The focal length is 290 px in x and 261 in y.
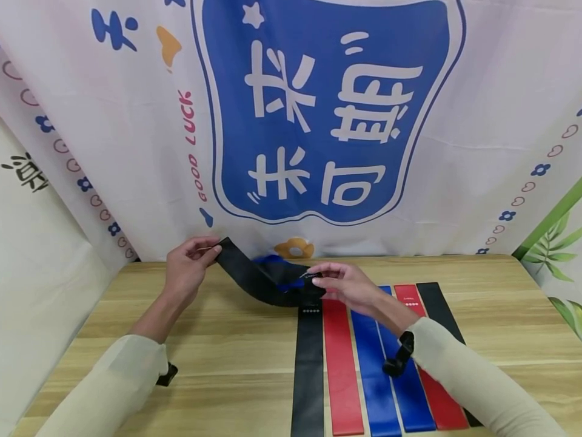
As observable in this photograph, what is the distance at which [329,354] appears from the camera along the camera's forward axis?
0.546 metres

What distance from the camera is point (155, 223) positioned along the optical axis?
2.185ft

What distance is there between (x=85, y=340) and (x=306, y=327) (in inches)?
16.73

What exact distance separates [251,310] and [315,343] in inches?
6.32

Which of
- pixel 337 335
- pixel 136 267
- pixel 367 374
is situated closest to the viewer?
pixel 367 374

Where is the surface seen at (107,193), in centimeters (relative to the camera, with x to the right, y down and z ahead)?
(-35.3, -5.3, 60.9)

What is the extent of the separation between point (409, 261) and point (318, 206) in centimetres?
30.2

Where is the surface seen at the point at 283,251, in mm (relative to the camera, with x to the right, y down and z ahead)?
(-18, 94, 746)

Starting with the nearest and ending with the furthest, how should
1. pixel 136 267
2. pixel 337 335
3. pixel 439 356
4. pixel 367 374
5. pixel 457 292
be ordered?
pixel 439 356 → pixel 367 374 → pixel 337 335 → pixel 457 292 → pixel 136 267

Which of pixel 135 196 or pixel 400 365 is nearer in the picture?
pixel 400 365

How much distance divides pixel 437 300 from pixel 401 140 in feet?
1.311

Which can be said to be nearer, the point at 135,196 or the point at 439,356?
the point at 439,356

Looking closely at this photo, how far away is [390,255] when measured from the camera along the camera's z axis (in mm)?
757

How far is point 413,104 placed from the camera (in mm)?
457

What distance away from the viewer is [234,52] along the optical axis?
1.370 ft

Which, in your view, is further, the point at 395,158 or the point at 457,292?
the point at 457,292

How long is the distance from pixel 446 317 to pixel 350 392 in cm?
26.5

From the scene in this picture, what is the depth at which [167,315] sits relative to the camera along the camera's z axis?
467mm

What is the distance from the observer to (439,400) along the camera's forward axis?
46.6 centimetres

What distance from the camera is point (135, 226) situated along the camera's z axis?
0.675 meters

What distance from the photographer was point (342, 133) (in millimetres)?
465

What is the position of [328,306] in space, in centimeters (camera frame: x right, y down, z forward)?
(8.2, 21.0, 62.0)

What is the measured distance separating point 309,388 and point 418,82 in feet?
1.922
